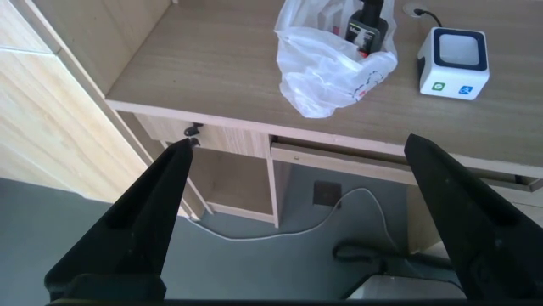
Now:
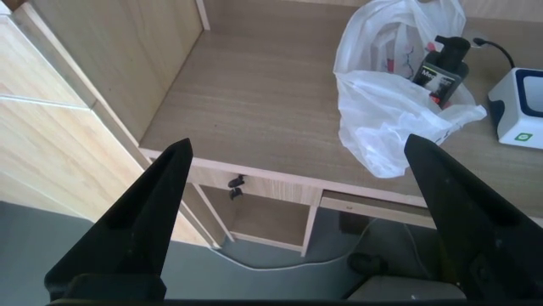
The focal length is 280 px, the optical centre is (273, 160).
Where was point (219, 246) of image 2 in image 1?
[198, 218]
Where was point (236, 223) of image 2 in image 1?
[212, 194]
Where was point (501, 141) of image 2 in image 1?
[421, 92]
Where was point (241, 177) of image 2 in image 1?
[196, 126]
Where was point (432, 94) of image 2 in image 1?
[360, 49]
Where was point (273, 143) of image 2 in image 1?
[223, 94]
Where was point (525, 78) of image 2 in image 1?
[442, 36]
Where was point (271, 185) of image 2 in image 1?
[225, 136]
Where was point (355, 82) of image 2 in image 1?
[289, 37]
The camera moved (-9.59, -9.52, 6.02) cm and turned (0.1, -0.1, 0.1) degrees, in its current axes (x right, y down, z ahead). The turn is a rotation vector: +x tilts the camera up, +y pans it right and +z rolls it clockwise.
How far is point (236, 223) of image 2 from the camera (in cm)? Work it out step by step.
Match in image 1: (212, 194)
Lens distortion: small
With the camera's turn undone = (212, 194) rotated by (-0.1, 0.1, -0.1) degrees = (213, 195)
Parallax in y = 195 - 223 = -28 px
Pixels from centre = 195 - 160 = 35 px
Depth = (focal length × move down - pixels from centre × move ahead) / parallax = (280 × (-9.52) - 35 × 6.02) / (-28) = (-2665.6 - 210.7) / (-28) = -2876.3 / (-28) = 102.7 cm
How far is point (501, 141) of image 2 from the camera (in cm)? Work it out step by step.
Match in image 1: (421, 92)
Lens distortion: small
With the camera's turn undone = (421, 92) rotated by (-0.1, 0.1, -0.1) degrees = (421, 92)
Parallax in x = 421 - 501 = -80 px
Pixels from centre = 421 - 273 = 148 px
Depth = (focal length × move right - pixels from centre × move ahead) / parallax = (280 × (-9.59) - 148 × 6.02) / (-80) = (-2685.2 - 890.96) / (-80) = -3576.16 / (-80) = 44.7 cm
